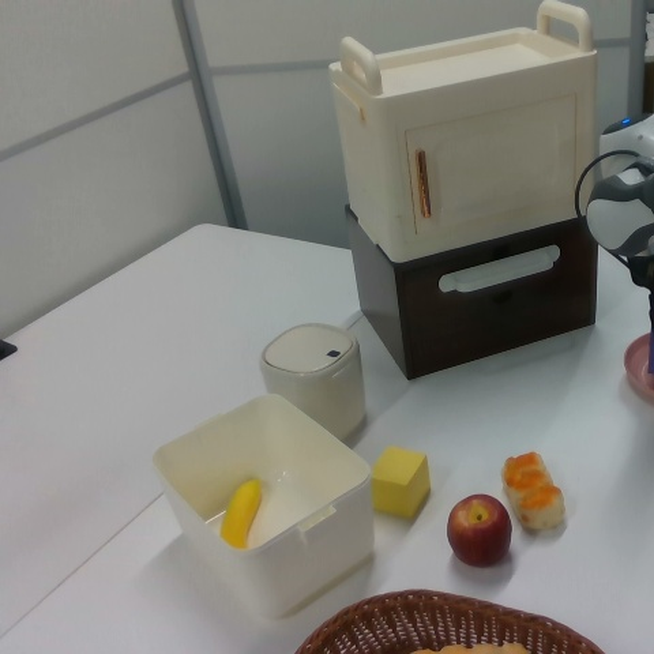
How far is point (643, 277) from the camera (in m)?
1.159
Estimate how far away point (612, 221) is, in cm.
98.5
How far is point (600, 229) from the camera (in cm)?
100.7
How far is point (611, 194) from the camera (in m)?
0.981
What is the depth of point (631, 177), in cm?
99.0
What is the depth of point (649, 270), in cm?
114.8
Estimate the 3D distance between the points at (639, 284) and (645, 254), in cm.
5.7
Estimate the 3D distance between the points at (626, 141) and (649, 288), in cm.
21.7
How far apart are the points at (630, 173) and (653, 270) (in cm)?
19.1
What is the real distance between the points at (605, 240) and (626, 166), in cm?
12.6
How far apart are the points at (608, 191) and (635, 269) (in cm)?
20.8
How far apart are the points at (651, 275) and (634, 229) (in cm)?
19.9
